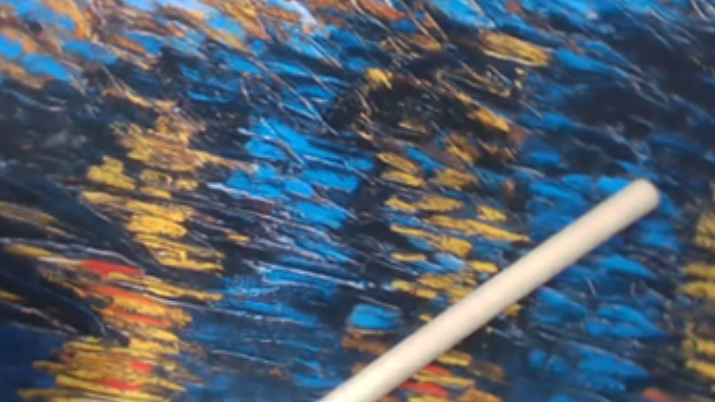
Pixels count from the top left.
Query: i need the depth for the spot at (674, 13)
Roughly is fine.
Result: 435 mm
Query: Tell me if the spot at (374, 69) is nearer to the camera than 600 mm. (yes/no)
Result: yes
Query: I'd like the distance from the camera to the spot at (92, 282). Roughly is fine.
Result: 396 mm
Query: What distance is the spot at (525, 119) from the camera at? Roughly is fine.
Result: 427 mm
Query: What distance is there between the spot at (175, 326) and the spot at (705, 96)? Roughly is fine.
Result: 264 mm
Query: How far is the spot at (92, 282) away from the spot at (374, 69)? Roughly is fine.
Result: 153 mm
Query: What is the direct line distance between the spot at (430, 322) and the spot at (674, 13)? Roughly is fine.
Result: 180 mm
Query: In this picture, how far from the camera is the spot at (430, 322)? Roughly is fine.
Result: 425 mm
